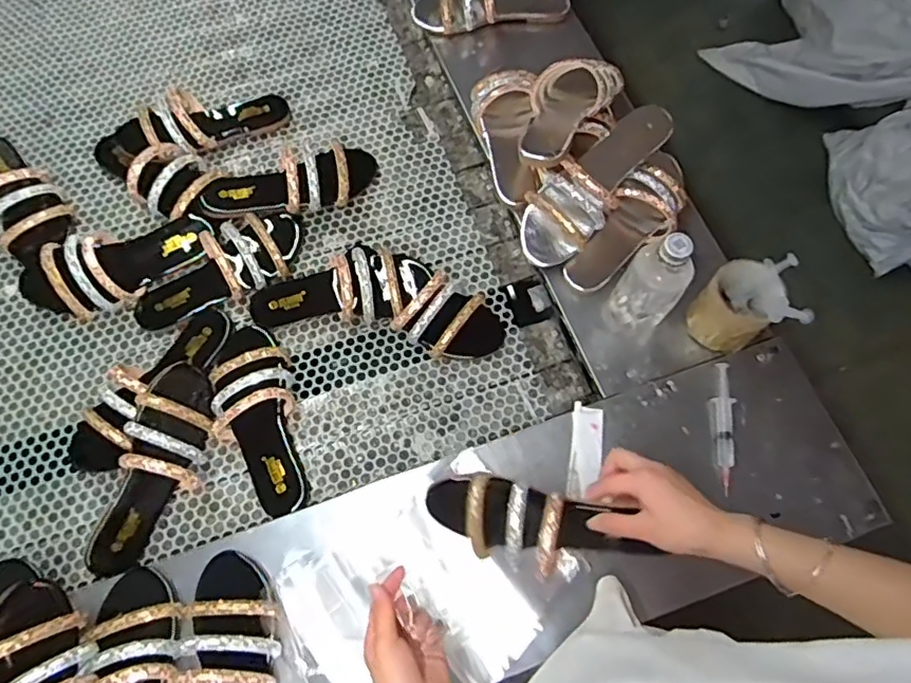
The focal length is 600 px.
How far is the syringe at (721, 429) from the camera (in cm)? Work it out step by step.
Opposite edges: (725, 362), (724, 495)
Physical size ≈ 15.9 cm
Size in the image = sqrt((725 - 724)^2 + (495 - 362)^2) = 133 px
Depth = focal length * physical size / size in the image = 600 * 15.9 / 133 = 71.7 cm
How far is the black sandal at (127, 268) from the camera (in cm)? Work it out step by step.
Opposite edges: (17, 285), (205, 255)
Physical size ≈ 25.0 cm
Size in the image = sqrt((205 - 17)^2 + (285 - 255)^2) = 190 px
Depth = focal length * physical size / size in the image = 600 * 25.0 / 190 = 78.9 cm
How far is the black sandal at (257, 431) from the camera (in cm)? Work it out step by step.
Opposite edges: (242, 327), (273, 518)
Physical size ≈ 23.6 cm
Size in the image = sqrt((273 - 242)^2 + (518 - 327)^2) = 193 px
Depth = focal length * physical size / size in the image = 600 * 23.6 / 193 = 73.4 cm
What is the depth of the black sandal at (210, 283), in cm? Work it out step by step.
Opposite edges: (134, 308), (303, 236)
Physical size ≈ 24.5 cm
Size in the image = sqrt((303 - 134)^2 + (308 - 236)^2) = 184 px
Depth = focal length * physical size / size in the image = 600 * 24.5 / 184 = 79.9 cm
